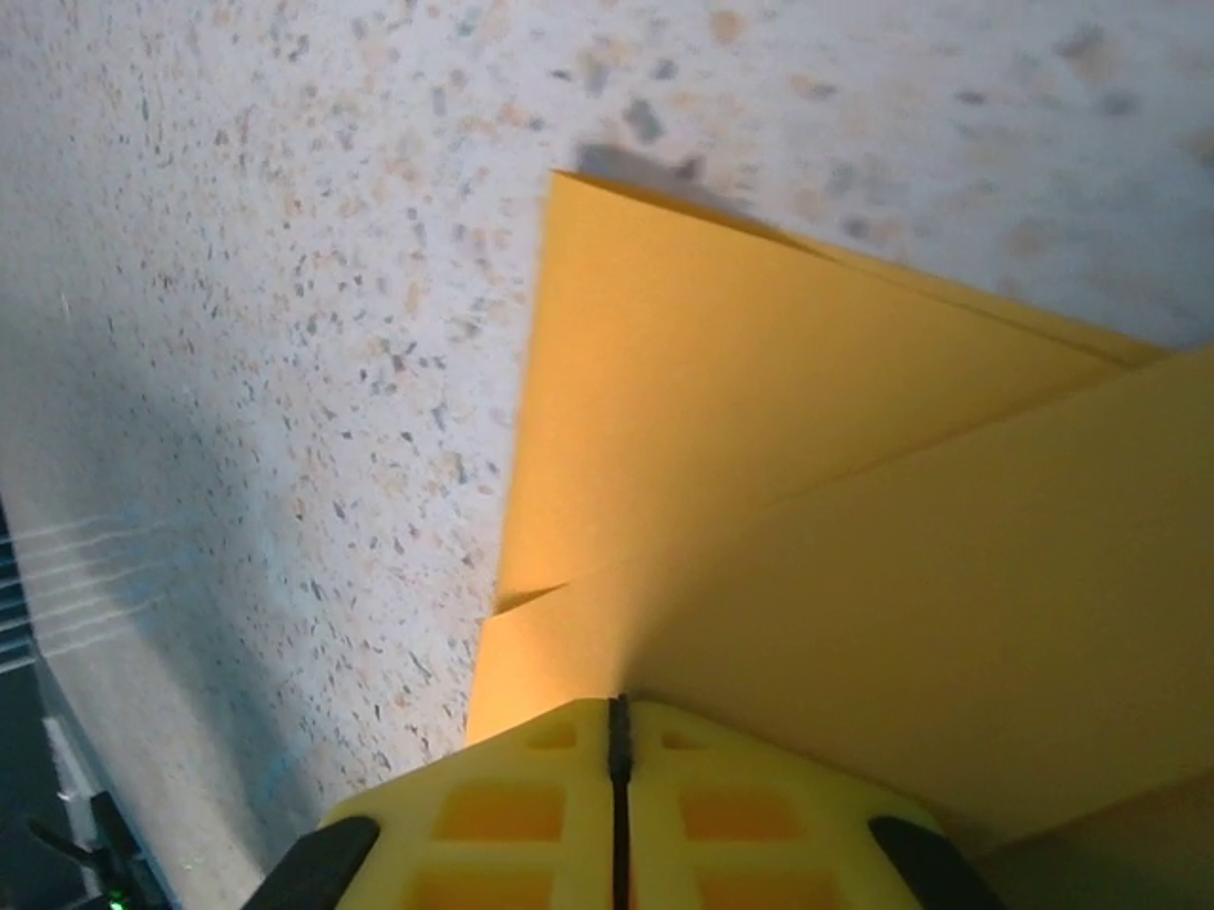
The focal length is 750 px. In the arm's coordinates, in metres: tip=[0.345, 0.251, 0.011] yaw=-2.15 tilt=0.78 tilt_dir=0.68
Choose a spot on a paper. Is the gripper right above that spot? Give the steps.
Paper: at (727, 364)
Going straight down, the gripper lands at: (636, 728)
Gap right in the image ≈ 0.015 m
Gap up in the image ≈ 0.048 m
Image right, in the arm's axes = (cos(yaw), sin(yaw)) = (cos(-2.15), sin(-2.15)) = (-0.547, -0.837)
Image up, in the arm's axes = (-sin(yaw), cos(yaw)) = (0.837, -0.547)
Move = gap right · image right + gap up · image up = 0.015 · (-0.547, -0.837) + 0.048 · (0.837, -0.547) = (0.032, -0.039) m
New position = tip + move = (0.345, 0.251) + (0.032, -0.039) = (0.377, 0.212) m
Length of the move = √(0.032² + (-0.039)²) = 0.050 m
Lined up (within 0.02 m)? 0.050 ≥ 0.02, so no
